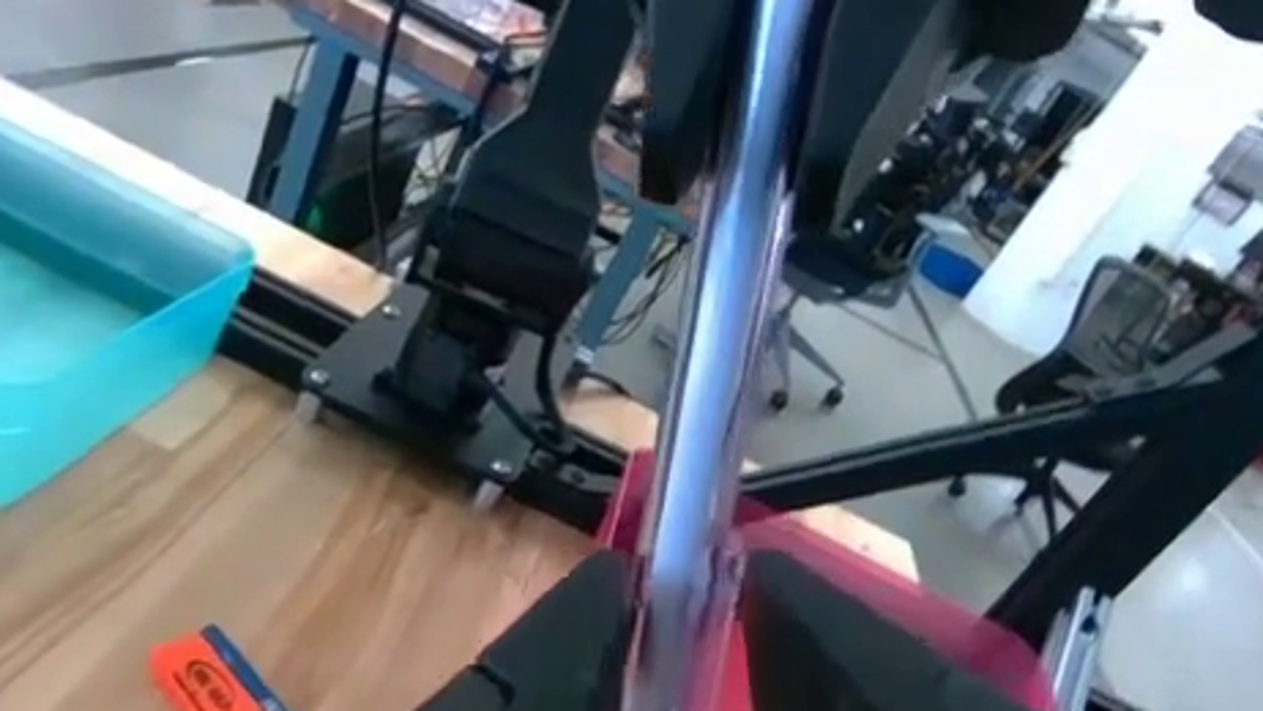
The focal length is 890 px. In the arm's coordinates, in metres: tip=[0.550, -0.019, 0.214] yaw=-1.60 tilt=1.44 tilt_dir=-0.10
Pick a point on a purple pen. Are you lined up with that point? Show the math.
Purple pen: pixel (712, 354)
Spot straight below the gripper: (700, 598)
Gap right in the picture ≈ -0.013 m
Gap up in the picture ≈ 0.001 m
Picture right, in the arm's axes = (cos(yaw), sin(yaw)) = (cos(-1.60), sin(-1.60)) = (-0.029, -1.000)
Picture up, in the arm's axes = (-sin(yaw), cos(yaw)) = (1.000, -0.029)
Move = gap right * picture right + gap up * picture up = -0.013 * (-0.029, -1.000) + 0.001 * (1.000, -0.029) = (0.001, 0.013) m
Target = tip + move = (0.550, -0.019) + (0.001, 0.013) = (0.551, -0.006) m
Distance to move = sqrt(0.001^2 + 0.013^2) = 0.013 m
Lined up (within 0.02 m)? 0.013 < 0.02, so yes
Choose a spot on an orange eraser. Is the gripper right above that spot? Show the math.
Orange eraser: pixel (228, 701)
Spot straight below the gripper: (700, 598)
Gap right in the picture ≈ -0.066 m
Gap up in the picture ≈ 0.150 m (measured in the arm's xy plane; from this camera angle, the point appears below the landing spot)
Picture right, in the arm's axes = (cos(yaw), sin(yaw)) = (cos(-1.60), sin(-1.60)) = (-0.029, -1.000)
Picture up, in the arm's axes = (-sin(yaw), cos(yaw)) = (1.000, -0.029)
Move = gap right * picture right + gap up * picture up = -0.066 * (-0.029, -1.000) + 0.150 * (1.000, -0.029) = (0.152, 0.062) m
Target = tip + move = (0.550, -0.019) + (0.152, 0.062) = (0.702, 0.043) m
Distance to move = sqrt(0.152^2 + 0.062^2) = 0.164 m
Lined up (within 0.02 m)? 0.164 >= 0.02, so no
